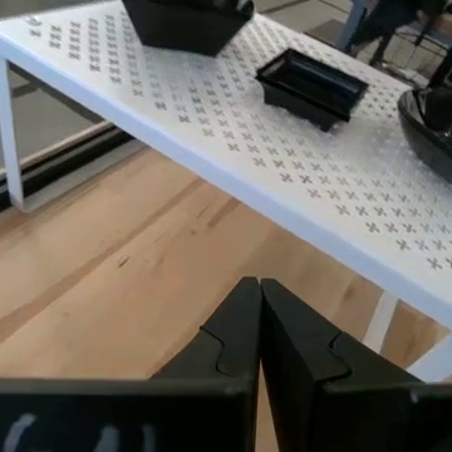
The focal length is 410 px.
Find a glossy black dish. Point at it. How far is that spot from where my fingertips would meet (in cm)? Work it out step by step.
Where the fingertips would meet: pixel (265, 301), depth ~ 11.0 cm
Glossy black dish: pixel (315, 96), depth ~ 25.9 cm
Ahead = object depth - fingertip depth = 25.9 - 11.0 = 14.9 cm
Right of the fingertips ~ 4.6 cm
Down from the fingertips ~ -10.4 cm
Straight-line distance = sqrt(ahead**2 + right**2 + down**2) = sqrt(14.9**2 + 4.6**2 + (-10.4)**2) = 18.7 cm
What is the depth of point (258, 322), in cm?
7.8
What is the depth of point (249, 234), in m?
0.392
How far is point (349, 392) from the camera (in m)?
0.053
